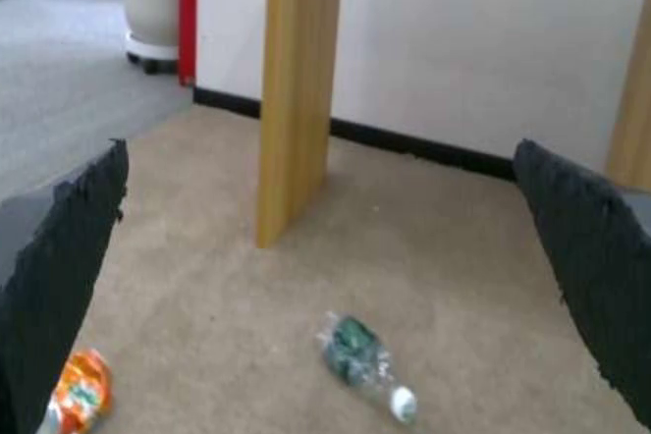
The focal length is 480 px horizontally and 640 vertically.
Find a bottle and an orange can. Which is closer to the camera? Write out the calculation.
Bottle: pixel (365, 364), depth: about 65.6 cm
Orange can: pixel (77, 400), depth: about 56.9 cm
Depths: 56.9 < 65.6
Closer: orange can
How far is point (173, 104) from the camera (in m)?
1.675
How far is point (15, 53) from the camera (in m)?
2.051
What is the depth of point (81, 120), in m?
1.490
